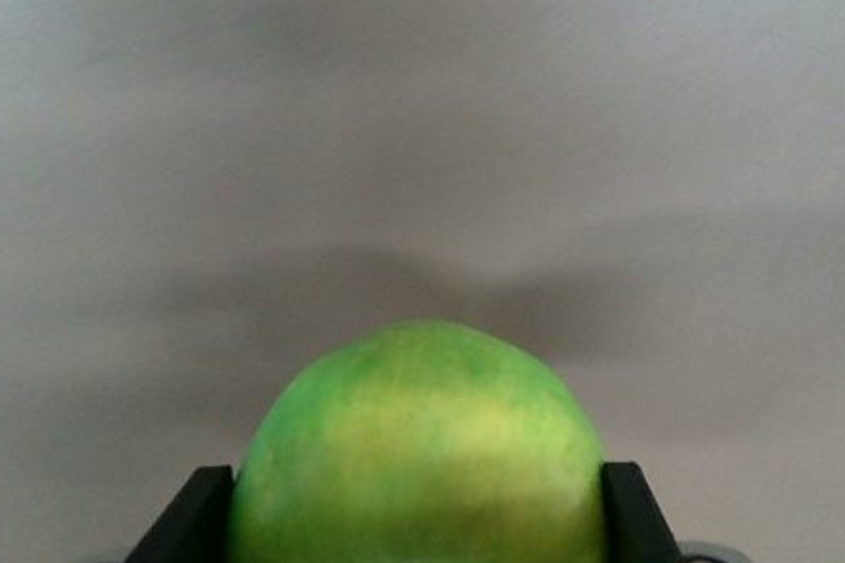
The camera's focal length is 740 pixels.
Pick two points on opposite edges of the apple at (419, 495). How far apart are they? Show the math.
Actual size ~ 6.9 cm
Edges: (233, 495), (599, 495)
Size in pixels = 599 - 233 = 366 px
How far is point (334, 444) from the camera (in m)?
0.13
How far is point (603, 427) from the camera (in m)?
0.24
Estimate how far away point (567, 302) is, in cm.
22.7
